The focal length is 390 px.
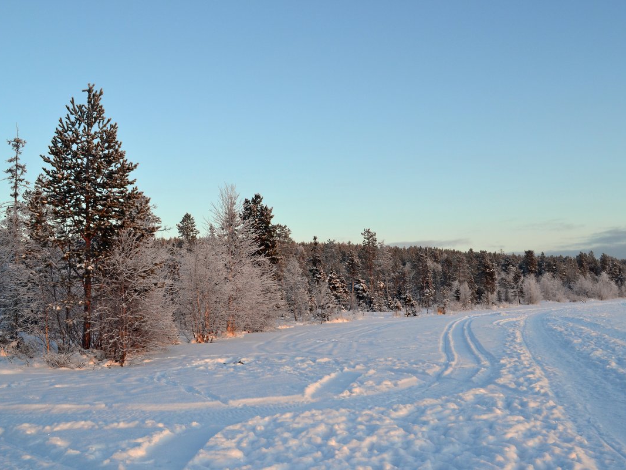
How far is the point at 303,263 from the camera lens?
75.0 m

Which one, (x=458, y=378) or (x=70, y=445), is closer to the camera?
(x=70, y=445)

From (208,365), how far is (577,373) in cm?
1211

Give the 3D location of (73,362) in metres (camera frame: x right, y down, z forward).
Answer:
(-9.88, 5.25, 16.27)

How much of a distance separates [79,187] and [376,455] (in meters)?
18.3

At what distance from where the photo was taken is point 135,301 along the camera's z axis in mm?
17487

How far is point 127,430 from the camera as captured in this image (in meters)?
7.37

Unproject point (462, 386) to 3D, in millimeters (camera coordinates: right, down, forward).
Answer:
(3917, 3974, 10231)

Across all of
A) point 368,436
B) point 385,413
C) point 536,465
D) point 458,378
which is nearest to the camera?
point 536,465

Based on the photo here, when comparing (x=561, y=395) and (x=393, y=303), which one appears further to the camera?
(x=393, y=303)

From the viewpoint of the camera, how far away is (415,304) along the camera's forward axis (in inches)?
2752

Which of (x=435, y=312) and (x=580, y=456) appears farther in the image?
(x=435, y=312)

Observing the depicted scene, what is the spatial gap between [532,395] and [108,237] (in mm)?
18359

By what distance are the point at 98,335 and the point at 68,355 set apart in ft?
4.81

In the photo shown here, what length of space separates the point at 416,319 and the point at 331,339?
1832 cm

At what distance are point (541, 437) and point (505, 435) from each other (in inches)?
21.1

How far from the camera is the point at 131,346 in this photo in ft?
57.7

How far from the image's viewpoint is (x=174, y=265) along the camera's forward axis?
3282cm

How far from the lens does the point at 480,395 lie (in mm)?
9239

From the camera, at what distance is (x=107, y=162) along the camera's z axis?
19.4 m

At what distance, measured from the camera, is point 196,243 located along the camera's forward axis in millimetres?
26520

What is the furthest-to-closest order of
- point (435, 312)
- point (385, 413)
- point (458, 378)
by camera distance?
point (435, 312), point (458, 378), point (385, 413)

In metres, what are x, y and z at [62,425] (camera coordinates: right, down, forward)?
(-4.95, 3.75, 7.79)
